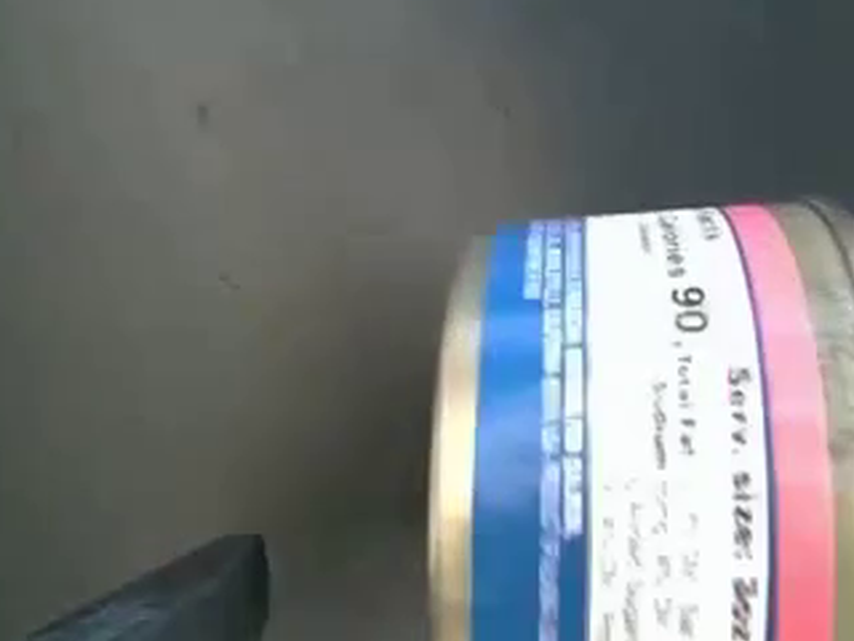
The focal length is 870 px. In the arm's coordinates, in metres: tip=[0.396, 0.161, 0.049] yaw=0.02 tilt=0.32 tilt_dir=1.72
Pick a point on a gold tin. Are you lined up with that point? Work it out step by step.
Gold tin: pixel (692, 538)
Going straight down, the gripper lands at: (572, 564)
Gap right in the picture ≈ 0.009 m
Gap up in the picture ≈ 0.008 m
Picture right, in the arm's axes = (cos(yaw), sin(yaw)) = (cos(0.02), sin(0.02)) = (1.000, 0.020)
Picture up, in the arm's axes = (-sin(yaw), cos(yaw)) = (-0.020, 1.000)
Move = gap right · picture right + gap up · picture up = 0.009 · (1.000, 0.020) + 0.008 · (-0.020, 1.000) = (0.009, 0.008) m
New position = tip + move = (0.396, 0.161) + (0.009, 0.008) = (0.405, 0.169) m
Distance to move = √(0.009² + 0.008²) = 0.012 m
Lined up (within 0.02 m)? 0.012 < 0.02, so yes
